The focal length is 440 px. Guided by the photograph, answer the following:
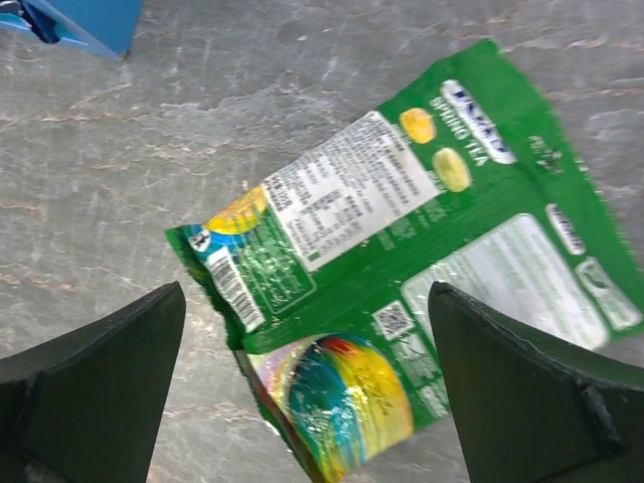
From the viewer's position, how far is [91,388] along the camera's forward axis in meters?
0.09

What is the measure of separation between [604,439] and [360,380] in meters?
0.11

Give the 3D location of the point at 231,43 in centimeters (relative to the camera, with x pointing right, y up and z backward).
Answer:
(-4.4, 9.7, -21.1)

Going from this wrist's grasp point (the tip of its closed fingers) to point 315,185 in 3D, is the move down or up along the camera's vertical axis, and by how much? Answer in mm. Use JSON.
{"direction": "up", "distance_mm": 40}

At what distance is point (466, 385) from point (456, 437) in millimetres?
92

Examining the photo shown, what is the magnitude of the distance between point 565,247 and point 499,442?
94 mm

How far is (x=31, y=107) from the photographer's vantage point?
226 millimetres

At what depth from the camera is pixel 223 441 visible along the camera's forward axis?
206 millimetres

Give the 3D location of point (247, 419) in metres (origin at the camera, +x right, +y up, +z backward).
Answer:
(-0.036, -0.084, -0.205)

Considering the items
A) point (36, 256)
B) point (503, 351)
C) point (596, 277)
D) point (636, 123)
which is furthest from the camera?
point (36, 256)

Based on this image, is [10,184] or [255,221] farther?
[10,184]

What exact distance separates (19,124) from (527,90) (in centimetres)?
25.2

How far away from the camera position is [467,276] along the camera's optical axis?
165 mm

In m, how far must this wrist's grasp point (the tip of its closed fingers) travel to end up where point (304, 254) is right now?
0.03

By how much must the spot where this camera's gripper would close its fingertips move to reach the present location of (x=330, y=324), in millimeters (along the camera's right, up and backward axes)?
(9, -15, -22)

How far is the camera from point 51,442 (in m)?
0.07

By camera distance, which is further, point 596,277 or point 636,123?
point 636,123

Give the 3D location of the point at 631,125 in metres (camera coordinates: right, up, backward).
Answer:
(0.130, 0.049, -0.185)

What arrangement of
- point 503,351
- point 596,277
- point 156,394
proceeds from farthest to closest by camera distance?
point 596,277 → point 156,394 → point 503,351

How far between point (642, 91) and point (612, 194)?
0.148 feet

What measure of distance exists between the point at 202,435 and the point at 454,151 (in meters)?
0.17

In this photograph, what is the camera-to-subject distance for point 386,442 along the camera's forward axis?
17.5 cm

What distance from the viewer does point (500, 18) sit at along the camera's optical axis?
19.3cm

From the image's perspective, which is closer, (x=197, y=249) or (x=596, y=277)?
(x=596, y=277)

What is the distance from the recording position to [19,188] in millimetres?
226

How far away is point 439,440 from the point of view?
0.630ft

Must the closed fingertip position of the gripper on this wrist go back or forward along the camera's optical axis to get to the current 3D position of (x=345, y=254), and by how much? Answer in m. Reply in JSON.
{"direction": "forward", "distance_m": 0.022}
